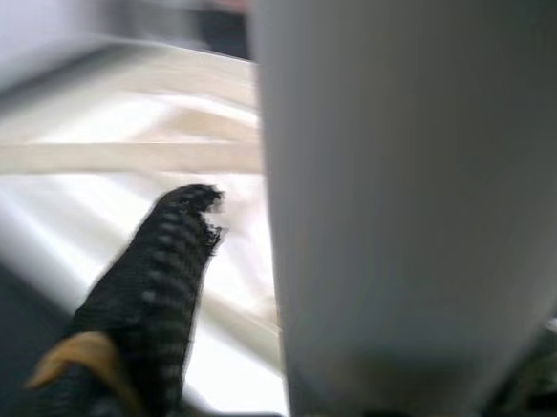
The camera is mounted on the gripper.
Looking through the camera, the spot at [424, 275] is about 6.1 centimeters away.
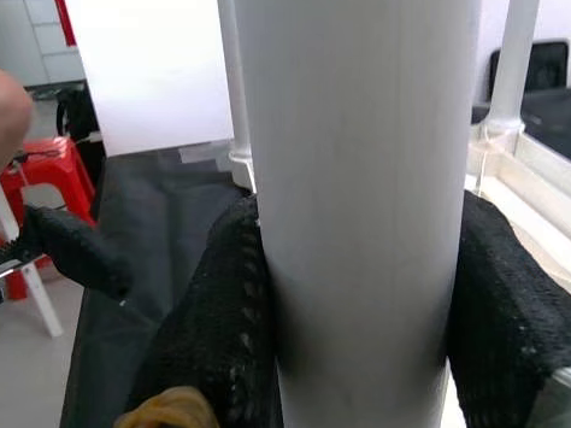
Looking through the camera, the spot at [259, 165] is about 6.9 centimeters away.
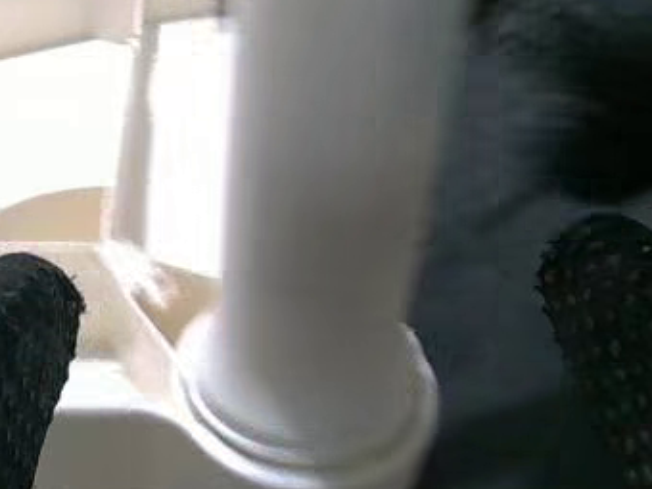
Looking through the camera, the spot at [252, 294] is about 14.9 centimeters away.
